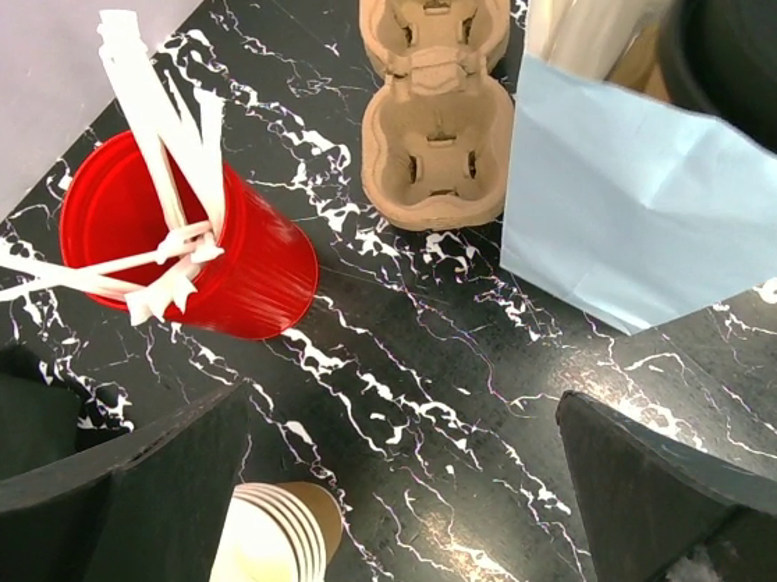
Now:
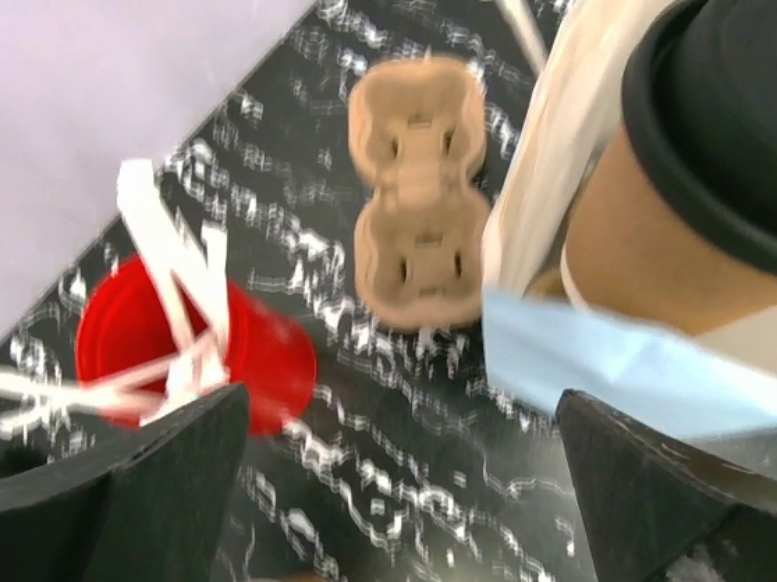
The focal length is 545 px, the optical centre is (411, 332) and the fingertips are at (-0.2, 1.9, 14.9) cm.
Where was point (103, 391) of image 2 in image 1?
[91, 273]
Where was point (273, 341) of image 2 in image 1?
[272, 238]
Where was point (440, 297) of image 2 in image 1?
[453, 198]
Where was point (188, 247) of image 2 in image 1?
[182, 117]
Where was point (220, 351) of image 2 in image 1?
[215, 238]
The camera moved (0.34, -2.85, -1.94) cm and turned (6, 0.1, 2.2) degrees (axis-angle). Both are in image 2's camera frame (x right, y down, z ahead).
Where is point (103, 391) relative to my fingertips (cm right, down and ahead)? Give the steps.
Same point in image 1: (91, 273)
Lens distortion: small
Without the rotation = (91, 273) rotated by (-6, -0.1, -2.2) degrees = (90, 343)
Parallax in y = 343 − 391 = -48 px
Pixels from centre = 343 − 332 = 11 px
Depth = (focal length × move down − pixels from centre × move ahead) ÷ parallax = (545 × (-2.85) − 11 × (-1.94)) ÷ (-48) = (-1553.25 − (-21.34)) ÷ (-48) = -1531.91 ÷ (-48) = 31.9 cm
Right of the camera ≈ -18.2 cm
Down from the camera ≈ 3.5 cm
From the fingertips = (right, down, depth) − fingertips = (-18.2, 3.5, 31.9) − (-0.2, 1.9, 14.9) = (-18.0, 1.6, 17.0) cm
Between the fingers? no
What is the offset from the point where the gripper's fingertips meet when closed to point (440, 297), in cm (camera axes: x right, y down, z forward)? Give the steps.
Same point in image 1: (453, 198)
Lens distortion: small
Without the rotation = (453, 198) rotated by (-6, -0.1, -2.2) degrees = (447, 256)
Parallax in y = 256 − 297 = -41 px
Pixels from centre = 256 − 332 = -76 px
Depth = (focal length × move down − pixels from centre × move ahead) ÷ parallax = (545 × (-2.85) − (-76) × (-1.94)) ÷ (-41) = (-1553.25 − 147.44) ÷ (-41) = -1700.69 ÷ (-41) = 41.5 cm
Right of the camera = (x − centre x) × depth ÷ focal length = (440 − 411) × 41.5 ÷ 545 = 2.2 cm
Down from the camera = (y − centre y) × depth ÷ focal length = (297 − 332) × 41.5 ÷ 545 = -2.7 cm
From the fingertips = (right, down, depth) − fingertips = (2.2, -2.7, 41.5) − (-0.2, 1.9, 14.9) = (2.4, -4.6, 26.6) cm
Between the fingers? no
